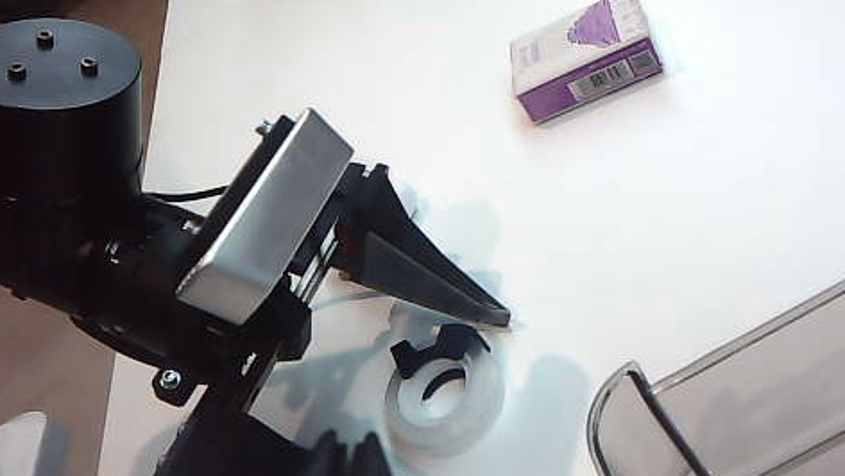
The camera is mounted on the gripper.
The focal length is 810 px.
Input: Whats the length of the box seen at <595, 52>
[centimetres] A rough figure will do.
Output: 7
